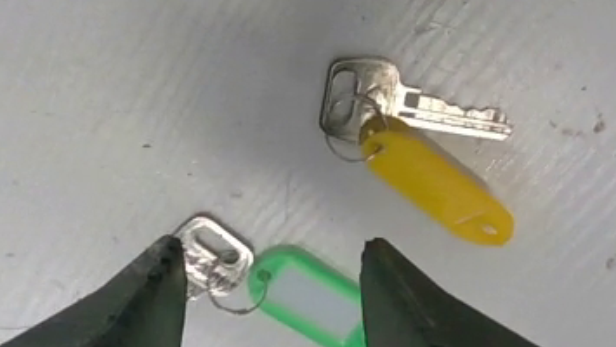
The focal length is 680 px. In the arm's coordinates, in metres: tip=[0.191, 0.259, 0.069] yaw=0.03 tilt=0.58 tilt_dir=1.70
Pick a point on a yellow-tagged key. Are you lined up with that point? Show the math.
Yellow-tagged key: at (403, 158)
Where the gripper would land: (286, 182)
Gap right in the picture ≈ 0.031 m
Gap up in the picture ≈ 0.011 m
Picture right, in the arm's axes = (cos(yaw), sin(yaw)) = (cos(0.03), sin(0.03)) = (1.000, 0.030)
Picture up, in the arm's axes = (-sin(yaw), cos(yaw)) = (-0.030, 1.000)
Move = gap right × picture right + gap up × picture up = 0.031 × (1.000, 0.030) + 0.011 × (-0.030, 1.000) = (0.031, 0.012) m
New position = tip + move = (0.191, 0.259) + (0.031, 0.012) = (0.222, 0.271) m
Distance to move = √(0.031² + 0.012²) = 0.033 m
Lined up (within 0.02 m)? 0.033 ≥ 0.02, so no
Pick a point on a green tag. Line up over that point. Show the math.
Green tag: at (314, 299)
Where the gripper would land: (286, 182)
Gap right in the picture ≈ 0.009 m
Gap up in the picture ≈ -0.037 m
Picture right, in the arm's axes = (cos(yaw), sin(yaw)) = (cos(0.03), sin(0.03)) = (1.000, 0.030)
Picture up, in the arm's axes = (-sin(yaw), cos(yaw)) = (-0.030, 1.000)
Move = gap right × picture right + gap up × picture up = 0.009 × (1.000, 0.030) + (-0.037) × (-0.030, 1.000) = (0.010, -0.037) m
New position = tip + move = (0.191, 0.259) + (0.010, -0.037) = (0.201, 0.222) m
Distance to move = √(0.010² + (-0.037)²) = 0.038 m
Lined up to begin with (within 0.02 m)? 0.038 ≥ 0.02, so no
